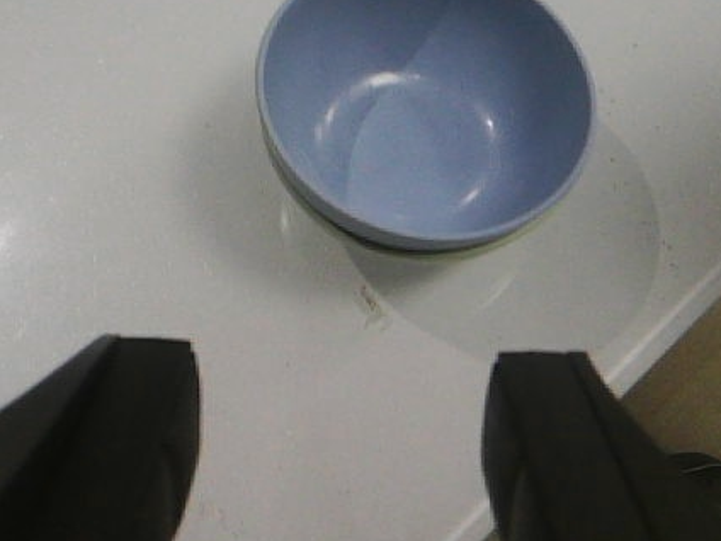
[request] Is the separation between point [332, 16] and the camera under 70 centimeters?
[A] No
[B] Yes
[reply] B
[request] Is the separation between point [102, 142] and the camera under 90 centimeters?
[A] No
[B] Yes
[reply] B
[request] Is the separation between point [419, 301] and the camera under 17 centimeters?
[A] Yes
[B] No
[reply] B
